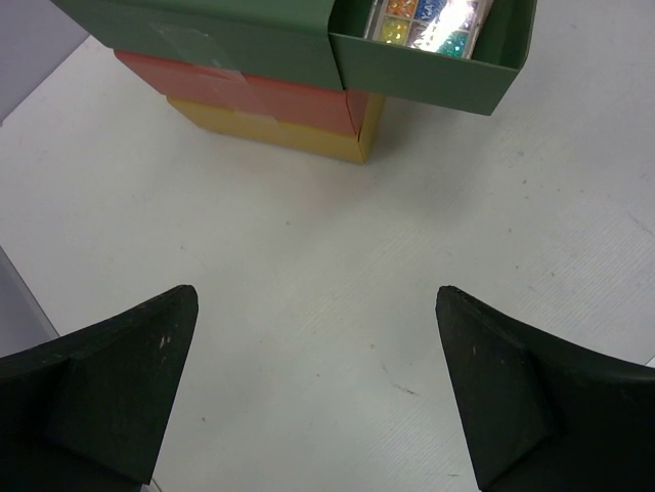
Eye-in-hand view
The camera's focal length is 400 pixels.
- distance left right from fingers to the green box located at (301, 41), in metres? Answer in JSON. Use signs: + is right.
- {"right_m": -0.010}
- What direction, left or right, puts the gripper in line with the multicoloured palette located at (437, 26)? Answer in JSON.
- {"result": "right"}
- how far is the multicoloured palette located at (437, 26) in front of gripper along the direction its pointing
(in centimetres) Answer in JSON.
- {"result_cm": 19.2}
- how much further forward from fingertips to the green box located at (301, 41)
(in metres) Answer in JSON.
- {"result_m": 0.152}
